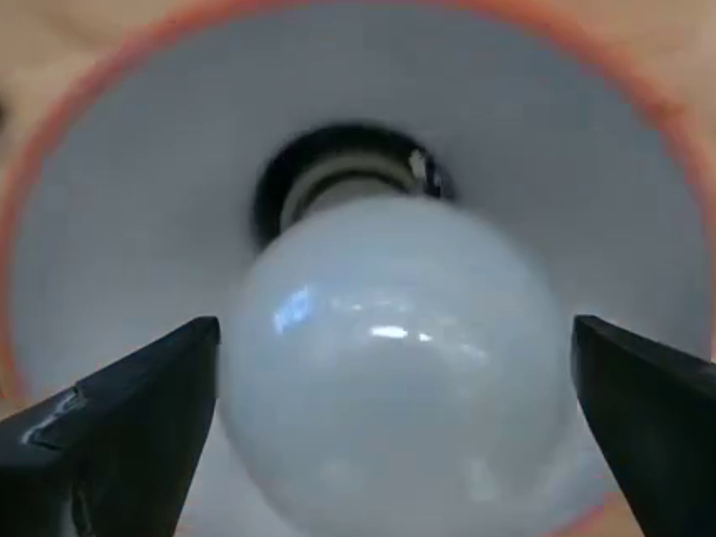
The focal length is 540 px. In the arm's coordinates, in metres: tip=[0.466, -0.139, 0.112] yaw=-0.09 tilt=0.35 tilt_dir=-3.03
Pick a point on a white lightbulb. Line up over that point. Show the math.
White lightbulb: at (385, 337)
Spot straight below the gripper: (397, 337)
Error right in the picture: about 0.000 m
Error up in the picture: about 0.007 m
Picture right, in the arm's axes = (cos(yaw), sin(yaw)) = (cos(-0.09), sin(-0.09)) = (0.996, -0.090)
Picture up, in the arm's axes = (-sin(yaw), cos(yaw)) = (0.090, 0.996)
Move = error right * picture right + error up * picture up = 0.000 * (0.996, -0.090) + 0.007 * (0.090, 0.996) = (0.001, 0.007) m
Target = tip + move = (0.466, -0.139) + (0.001, 0.007) = (0.467, -0.132) m
Distance to move = sqrt(0.001^2 + 0.007^2) = 0.007 m
Lined up to begin with (within 0.02 m)? 0.007 < 0.02, so yes
